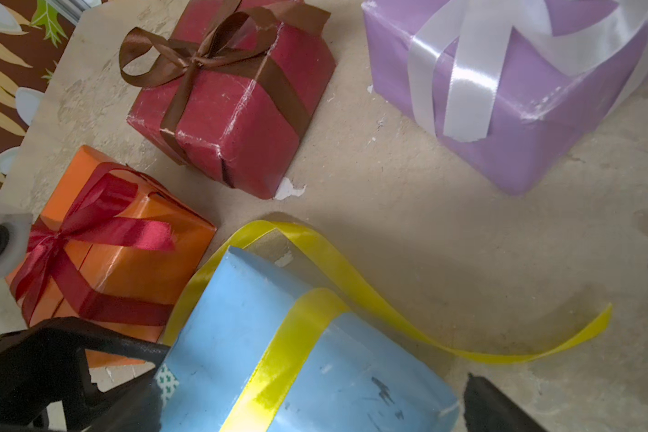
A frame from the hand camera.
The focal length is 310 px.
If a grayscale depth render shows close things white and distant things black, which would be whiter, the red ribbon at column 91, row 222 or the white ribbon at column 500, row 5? the white ribbon
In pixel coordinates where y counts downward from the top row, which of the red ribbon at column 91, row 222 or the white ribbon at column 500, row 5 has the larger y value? the red ribbon
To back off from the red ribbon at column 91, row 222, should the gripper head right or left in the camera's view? right
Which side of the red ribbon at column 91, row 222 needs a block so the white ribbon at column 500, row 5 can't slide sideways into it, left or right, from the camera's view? right
